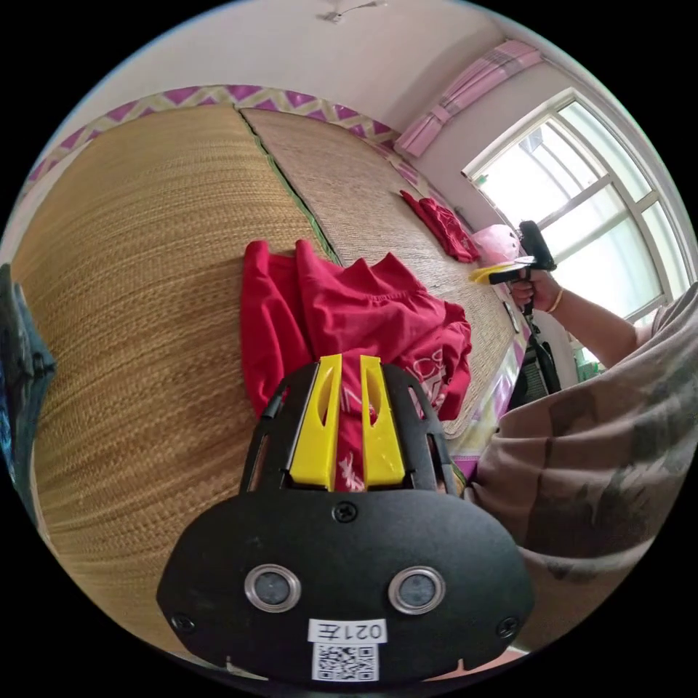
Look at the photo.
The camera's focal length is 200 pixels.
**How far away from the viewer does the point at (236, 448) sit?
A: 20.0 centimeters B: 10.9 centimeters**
A

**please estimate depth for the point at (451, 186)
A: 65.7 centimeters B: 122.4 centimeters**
B

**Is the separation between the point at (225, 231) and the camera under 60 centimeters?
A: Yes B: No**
A

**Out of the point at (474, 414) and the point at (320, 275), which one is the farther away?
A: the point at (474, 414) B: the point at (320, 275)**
A

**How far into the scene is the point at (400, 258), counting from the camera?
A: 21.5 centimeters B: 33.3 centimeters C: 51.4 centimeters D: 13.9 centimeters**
C

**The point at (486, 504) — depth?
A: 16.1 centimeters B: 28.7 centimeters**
B

